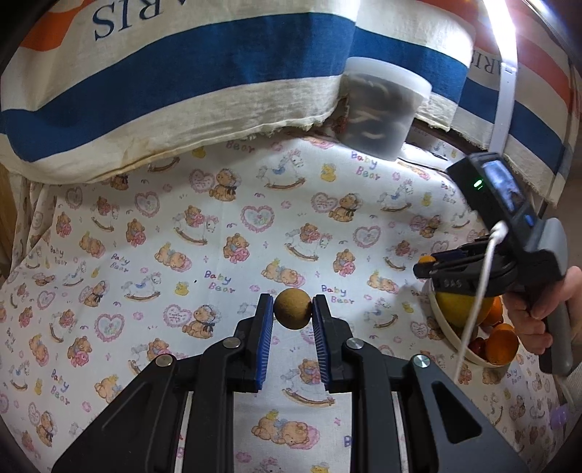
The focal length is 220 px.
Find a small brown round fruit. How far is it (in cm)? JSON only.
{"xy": [291, 307], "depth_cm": 11.8}
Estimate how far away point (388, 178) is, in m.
0.218
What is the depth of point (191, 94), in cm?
13.3
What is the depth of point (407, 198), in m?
0.232
